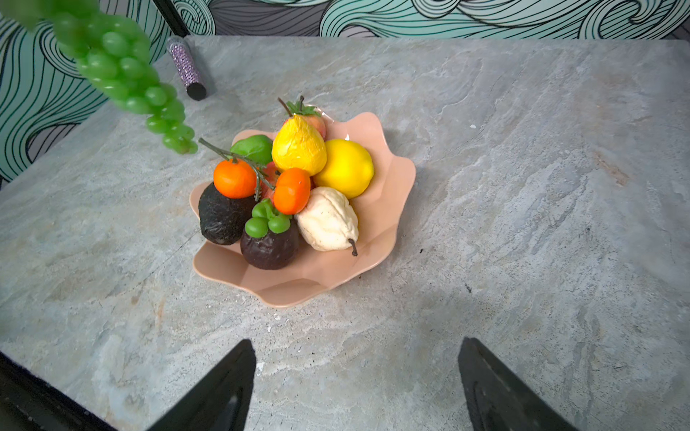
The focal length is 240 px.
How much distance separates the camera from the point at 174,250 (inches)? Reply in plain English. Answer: The point at 174,250 appears at a camera distance of 13.5 in.
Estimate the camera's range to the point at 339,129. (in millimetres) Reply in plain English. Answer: The range from the camera to the point at 339,129 is 332 mm.
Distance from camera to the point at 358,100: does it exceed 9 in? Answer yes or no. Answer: Yes.
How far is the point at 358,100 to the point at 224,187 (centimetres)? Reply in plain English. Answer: Measured point to point, the point at 358,100 and the point at 224,187 are 30.1 cm apart.
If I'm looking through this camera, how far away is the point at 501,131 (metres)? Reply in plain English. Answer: The z-distance from the camera to the point at 501,131 is 0.348 m.
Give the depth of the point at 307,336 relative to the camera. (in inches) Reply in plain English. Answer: Relative to the camera, the point at 307,336 sits at a depth of 10.1 in.
